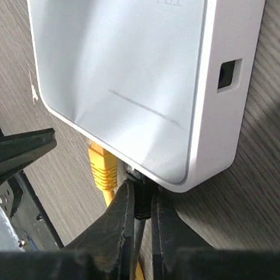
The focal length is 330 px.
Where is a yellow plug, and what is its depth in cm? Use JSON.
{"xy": [103, 166], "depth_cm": 15.4}
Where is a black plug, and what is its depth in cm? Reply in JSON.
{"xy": [141, 186], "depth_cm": 13.8}
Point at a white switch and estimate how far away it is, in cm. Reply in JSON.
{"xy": [132, 58], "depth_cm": 10.3}
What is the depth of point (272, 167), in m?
0.104
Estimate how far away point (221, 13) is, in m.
0.078
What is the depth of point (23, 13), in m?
0.200
